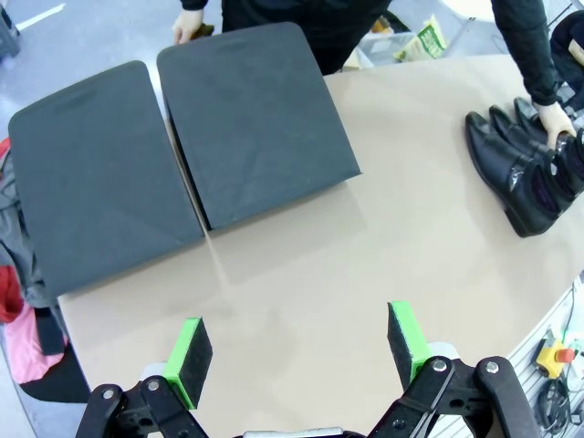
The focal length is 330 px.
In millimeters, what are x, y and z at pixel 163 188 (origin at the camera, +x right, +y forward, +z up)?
(-155, 370, 42)

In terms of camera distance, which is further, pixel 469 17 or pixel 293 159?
pixel 469 17

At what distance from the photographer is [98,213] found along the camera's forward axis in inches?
13.65

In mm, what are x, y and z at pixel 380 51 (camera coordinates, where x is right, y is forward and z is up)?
(518, 1780, 1048)

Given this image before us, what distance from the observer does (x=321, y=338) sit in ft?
1.41

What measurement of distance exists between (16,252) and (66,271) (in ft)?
1.54

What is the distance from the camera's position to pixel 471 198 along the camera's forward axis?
21.55 inches

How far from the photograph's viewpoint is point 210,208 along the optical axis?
385 millimetres

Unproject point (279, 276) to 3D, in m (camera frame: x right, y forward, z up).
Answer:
(-0.020, 0.445, -0.070)

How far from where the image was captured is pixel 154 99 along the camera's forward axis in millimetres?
369

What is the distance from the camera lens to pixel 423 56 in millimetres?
1664

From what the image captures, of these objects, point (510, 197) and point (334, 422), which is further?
point (510, 197)

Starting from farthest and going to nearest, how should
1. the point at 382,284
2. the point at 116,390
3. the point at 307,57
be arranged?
the point at 382,284
the point at 307,57
the point at 116,390

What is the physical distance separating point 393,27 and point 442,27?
0.71m

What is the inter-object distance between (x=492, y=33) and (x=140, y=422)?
11.936 ft

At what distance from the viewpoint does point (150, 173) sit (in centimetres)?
36.6

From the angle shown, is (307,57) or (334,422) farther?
(307,57)

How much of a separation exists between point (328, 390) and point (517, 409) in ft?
1.27

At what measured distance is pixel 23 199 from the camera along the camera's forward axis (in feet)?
1.04

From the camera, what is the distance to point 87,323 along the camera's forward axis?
0.37 m

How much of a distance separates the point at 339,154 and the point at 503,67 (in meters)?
0.67

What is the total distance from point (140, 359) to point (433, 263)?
455mm

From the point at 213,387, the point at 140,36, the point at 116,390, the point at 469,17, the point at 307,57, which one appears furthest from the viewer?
the point at 140,36
